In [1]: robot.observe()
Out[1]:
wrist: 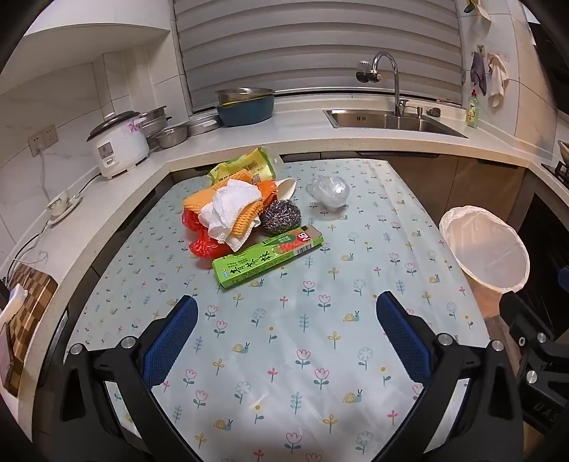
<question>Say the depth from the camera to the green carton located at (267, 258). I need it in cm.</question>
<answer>approx. 30.7 cm</answer>
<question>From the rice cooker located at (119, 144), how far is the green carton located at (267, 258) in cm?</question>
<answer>approx. 74.6 cm</answer>
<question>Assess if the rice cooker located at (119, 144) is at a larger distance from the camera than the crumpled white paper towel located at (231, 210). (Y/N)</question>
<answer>Y</answer>
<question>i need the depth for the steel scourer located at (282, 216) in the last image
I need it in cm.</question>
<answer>approx. 36.1 cm</answer>
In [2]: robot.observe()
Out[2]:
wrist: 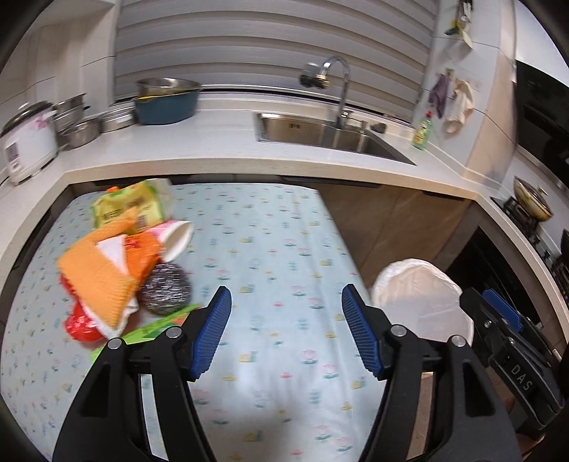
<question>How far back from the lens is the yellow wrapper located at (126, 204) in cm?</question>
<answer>approx. 28.4 cm</answer>
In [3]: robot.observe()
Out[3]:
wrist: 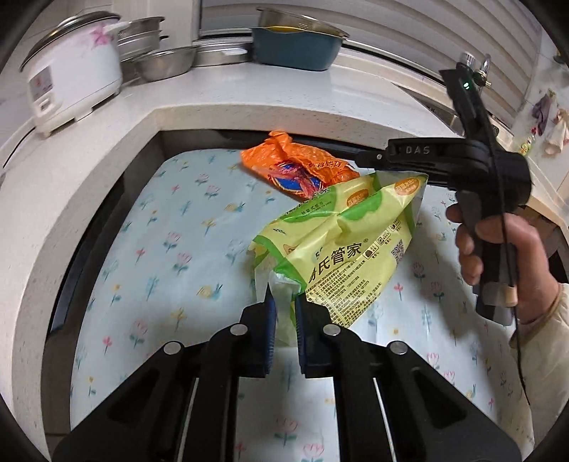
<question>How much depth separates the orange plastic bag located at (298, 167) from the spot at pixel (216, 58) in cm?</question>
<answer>approx. 17.0 cm</answer>
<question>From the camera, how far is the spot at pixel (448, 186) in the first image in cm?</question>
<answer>approx. 63.1 cm</answer>
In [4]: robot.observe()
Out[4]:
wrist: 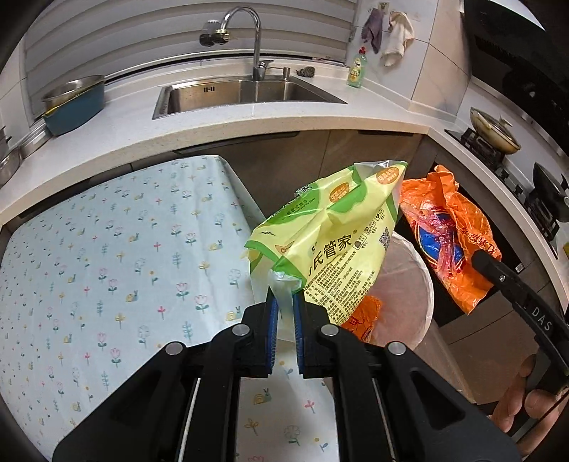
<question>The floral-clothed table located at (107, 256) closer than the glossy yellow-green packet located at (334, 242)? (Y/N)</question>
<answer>N</answer>
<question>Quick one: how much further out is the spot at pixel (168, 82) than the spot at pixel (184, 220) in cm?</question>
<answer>approx. 34.6 cm</answer>
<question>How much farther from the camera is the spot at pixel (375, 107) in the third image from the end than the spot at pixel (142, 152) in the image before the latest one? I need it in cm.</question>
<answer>76.2 cm</answer>
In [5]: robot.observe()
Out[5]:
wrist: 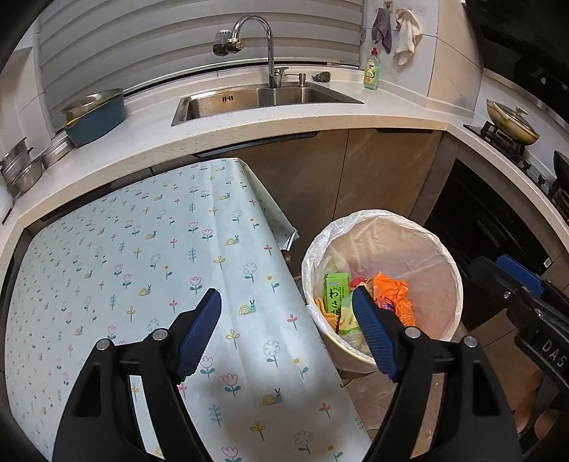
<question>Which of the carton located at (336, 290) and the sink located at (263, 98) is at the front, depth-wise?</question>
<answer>the carton</answer>
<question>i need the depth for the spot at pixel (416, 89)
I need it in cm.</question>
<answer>approx. 68.4 cm</answer>
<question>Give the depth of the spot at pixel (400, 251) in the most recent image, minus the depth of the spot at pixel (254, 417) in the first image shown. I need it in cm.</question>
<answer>21.1 cm</answer>
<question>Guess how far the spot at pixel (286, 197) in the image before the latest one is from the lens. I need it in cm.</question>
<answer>approx. 68.3 cm</answer>
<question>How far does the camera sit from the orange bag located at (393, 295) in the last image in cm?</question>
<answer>approx. 35.2 cm</answer>
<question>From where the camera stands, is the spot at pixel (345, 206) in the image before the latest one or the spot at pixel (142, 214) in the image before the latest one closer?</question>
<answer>the spot at pixel (345, 206) in the image before the latest one</answer>
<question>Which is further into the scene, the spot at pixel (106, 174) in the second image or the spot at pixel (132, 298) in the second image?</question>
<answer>the spot at pixel (106, 174) in the second image</answer>
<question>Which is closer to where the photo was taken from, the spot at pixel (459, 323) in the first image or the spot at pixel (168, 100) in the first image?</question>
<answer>the spot at pixel (459, 323) in the first image</answer>
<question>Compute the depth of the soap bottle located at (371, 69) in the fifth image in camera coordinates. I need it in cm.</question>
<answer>approx. 75.6 cm</answer>
